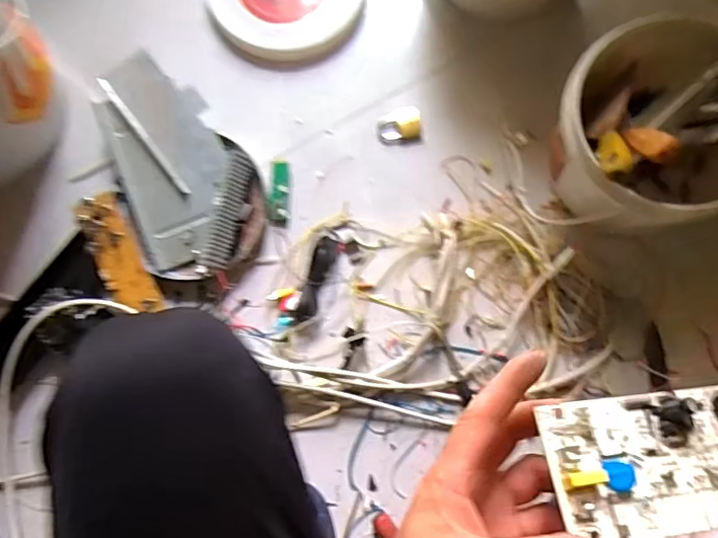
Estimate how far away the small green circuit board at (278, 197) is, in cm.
77.9
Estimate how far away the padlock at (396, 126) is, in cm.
79.0
